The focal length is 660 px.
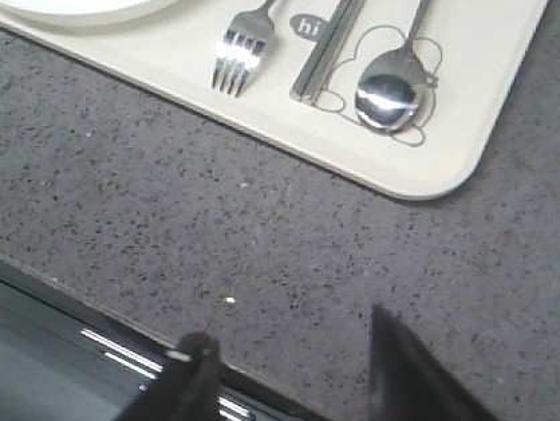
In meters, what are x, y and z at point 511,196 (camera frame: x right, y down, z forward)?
(0.116, -0.007, 0.331)

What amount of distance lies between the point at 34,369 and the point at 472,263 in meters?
0.943

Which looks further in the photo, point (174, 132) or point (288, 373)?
point (174, 132)

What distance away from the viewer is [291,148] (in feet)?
1.101

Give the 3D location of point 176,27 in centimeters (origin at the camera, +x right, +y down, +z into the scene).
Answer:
(-6.0, -10.5, 37.7)

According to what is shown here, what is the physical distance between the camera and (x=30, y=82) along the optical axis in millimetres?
365

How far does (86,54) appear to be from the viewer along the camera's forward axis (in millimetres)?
366

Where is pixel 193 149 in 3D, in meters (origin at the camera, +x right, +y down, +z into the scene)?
(-0.045, -0.032, 0.346)

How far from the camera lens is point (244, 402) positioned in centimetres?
33.1

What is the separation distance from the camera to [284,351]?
0.984 ft

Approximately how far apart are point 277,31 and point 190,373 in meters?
0.306

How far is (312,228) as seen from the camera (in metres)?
0.326

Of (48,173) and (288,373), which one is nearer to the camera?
(288,373)

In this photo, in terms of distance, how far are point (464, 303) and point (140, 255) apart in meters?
0.156

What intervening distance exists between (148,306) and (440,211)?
0.491 feet

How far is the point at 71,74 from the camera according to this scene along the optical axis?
368 millimetres

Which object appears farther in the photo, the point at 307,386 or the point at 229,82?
the point at 229,82

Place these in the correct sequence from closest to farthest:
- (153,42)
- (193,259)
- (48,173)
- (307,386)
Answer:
(307,386) → (193,259) → (48,173) → (153,42)

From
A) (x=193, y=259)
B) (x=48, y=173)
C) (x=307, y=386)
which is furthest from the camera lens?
(x=48, y=173)

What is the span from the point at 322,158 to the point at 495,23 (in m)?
0.139

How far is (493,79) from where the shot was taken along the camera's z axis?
14.18 inches

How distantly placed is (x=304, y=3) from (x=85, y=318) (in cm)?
21.6

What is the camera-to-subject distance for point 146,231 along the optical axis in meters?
0.326
